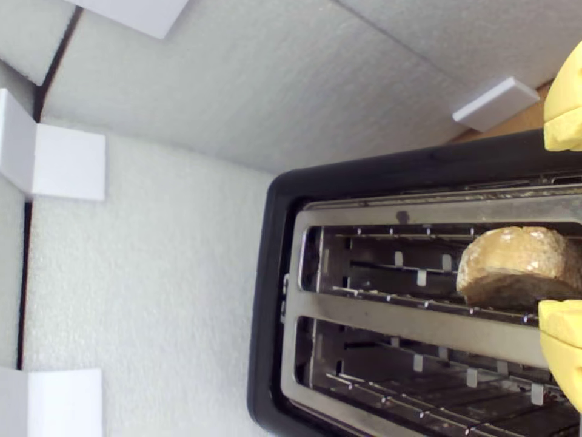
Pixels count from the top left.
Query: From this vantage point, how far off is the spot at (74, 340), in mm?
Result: 391 mm
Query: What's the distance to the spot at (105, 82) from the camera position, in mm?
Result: 427 mm
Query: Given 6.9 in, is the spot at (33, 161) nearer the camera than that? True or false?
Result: false
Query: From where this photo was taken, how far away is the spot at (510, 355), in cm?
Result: 23.7 cm
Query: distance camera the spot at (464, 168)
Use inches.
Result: 11.0 in
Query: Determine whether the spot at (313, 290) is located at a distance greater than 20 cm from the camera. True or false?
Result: true
